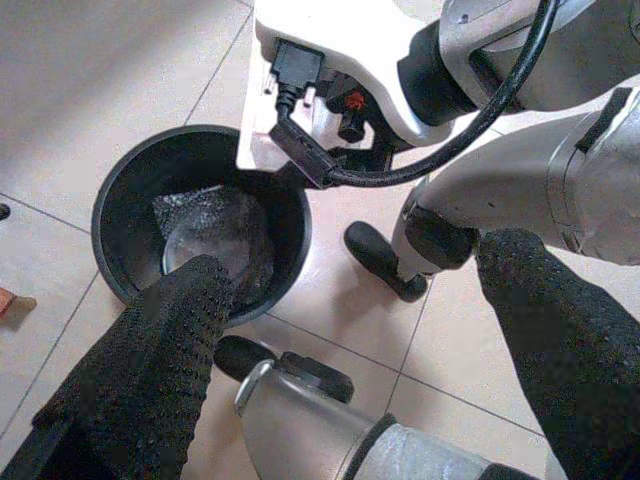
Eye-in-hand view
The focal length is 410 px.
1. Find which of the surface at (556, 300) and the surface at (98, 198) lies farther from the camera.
surface at (98, 198)
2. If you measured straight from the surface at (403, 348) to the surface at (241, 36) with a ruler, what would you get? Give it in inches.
26.4
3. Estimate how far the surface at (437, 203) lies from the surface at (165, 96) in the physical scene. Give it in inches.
22.5
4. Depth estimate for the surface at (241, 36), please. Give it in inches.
30.8
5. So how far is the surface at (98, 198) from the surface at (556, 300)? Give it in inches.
19.0
